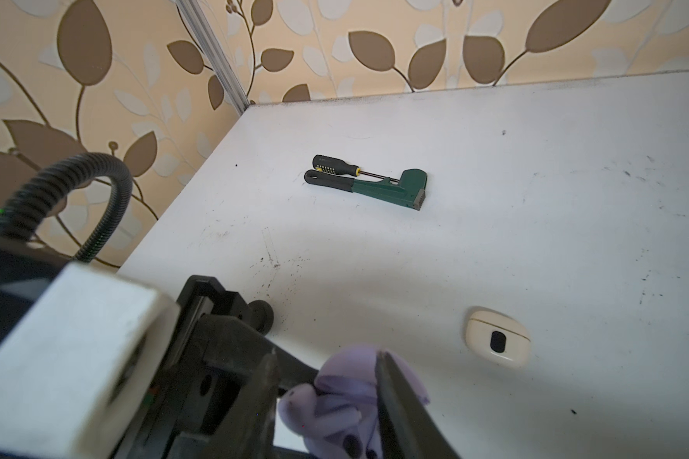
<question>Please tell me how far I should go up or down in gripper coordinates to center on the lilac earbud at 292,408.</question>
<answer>1.2 inches down</answer>
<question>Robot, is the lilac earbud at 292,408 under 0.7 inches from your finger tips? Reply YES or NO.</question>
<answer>NO</answer>
